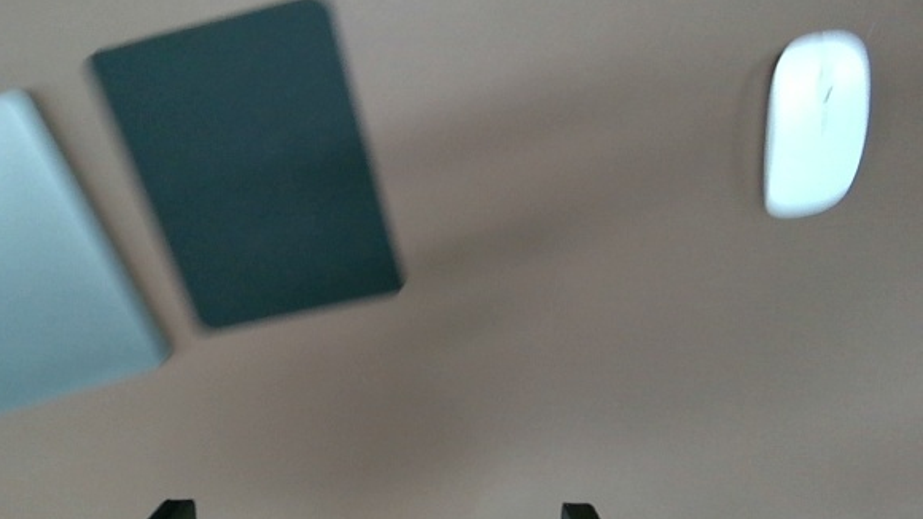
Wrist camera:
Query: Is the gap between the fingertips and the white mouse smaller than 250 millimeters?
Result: no
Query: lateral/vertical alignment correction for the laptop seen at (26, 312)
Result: 283 millimeters to the left; 15 millimeters up
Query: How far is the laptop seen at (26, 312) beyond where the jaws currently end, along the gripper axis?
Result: 294 millimeters
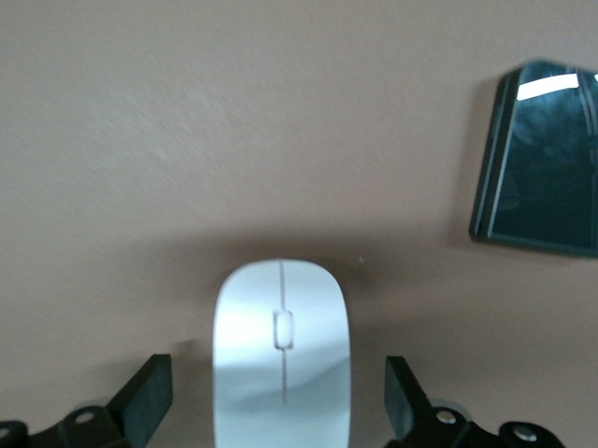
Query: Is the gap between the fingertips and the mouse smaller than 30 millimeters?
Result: yes
